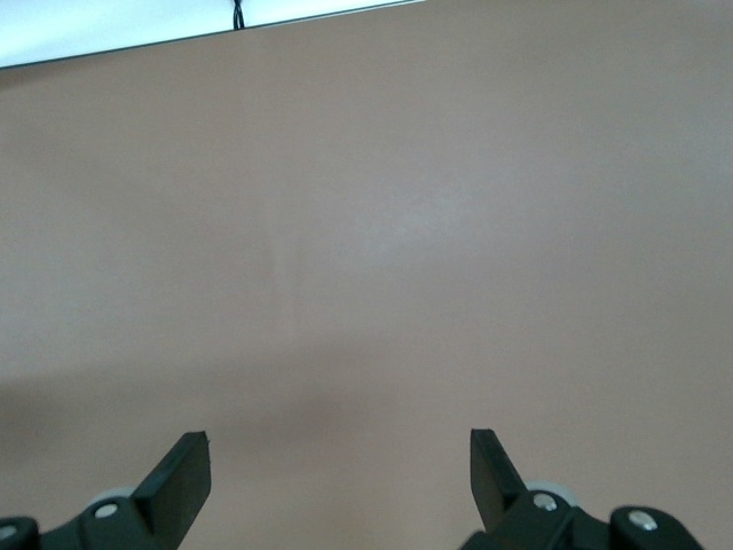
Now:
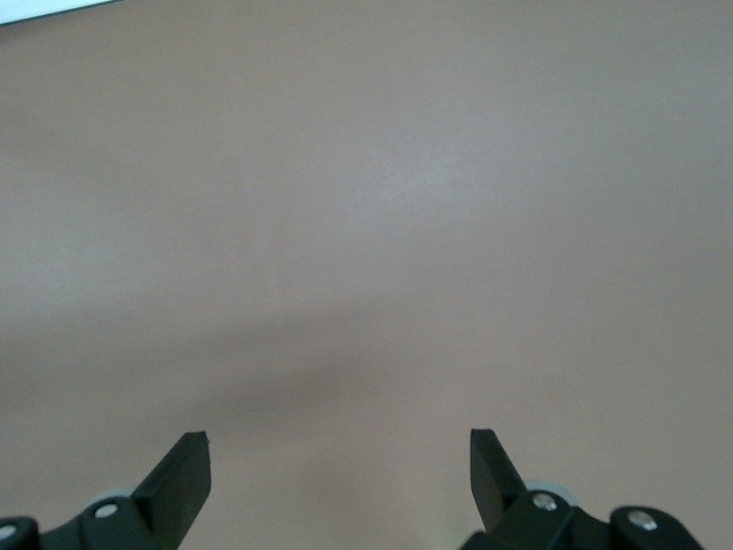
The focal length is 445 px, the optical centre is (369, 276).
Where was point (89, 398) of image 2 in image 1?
[99, 418]
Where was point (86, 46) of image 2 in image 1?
[125, 82]
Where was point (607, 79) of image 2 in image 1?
[607, 131]
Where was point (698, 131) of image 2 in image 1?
[690, 181]
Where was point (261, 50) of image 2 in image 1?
[289, 92]
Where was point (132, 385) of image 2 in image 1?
[143, 407]
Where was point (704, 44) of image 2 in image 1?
[694, 104]
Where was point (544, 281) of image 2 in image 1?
[549, 316]
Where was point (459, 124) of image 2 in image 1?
[471, 166]
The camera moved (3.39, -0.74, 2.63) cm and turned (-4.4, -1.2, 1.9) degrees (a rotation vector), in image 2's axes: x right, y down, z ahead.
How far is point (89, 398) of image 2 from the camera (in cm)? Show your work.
Match in image 1: (99, 418)
Lens distortion: small
Corrected for the turn = (99, 418) rotated by (4.4, 1.2, -1.9) degrees = (121, 388)
Shift in x = 121 - 89 = 32 px
Pixels from centre = 121 - 369 = -248 px
Depth = (focal length * move right - pixels from centre * move ahead) / shift = (445 * 3.39 - (-248) * 2.63) / 32 = (1508.55 - (-652.24)) / 32 = 2160.79 / 32 = 67.5 cm
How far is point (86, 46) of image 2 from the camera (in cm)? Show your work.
Match in image 1: (125, 82)
Lens distortion: small
Corrected for the turn = (125, 82) rotated by (4.4, 1.2, -1.9) degrees = (121, 51)
Shift in x = 121 - 86 = 35 px
Pixels from centre = 121 - 369 = -248 px
Depth = (focal length * move right - pixels from centre * move ahead) / shift = (445 * 3.39 - (-248) * 2.63) / 35 = (1508.55 - (-652.24)) / 35 = 2160.79 / 35 = 61.7 cm
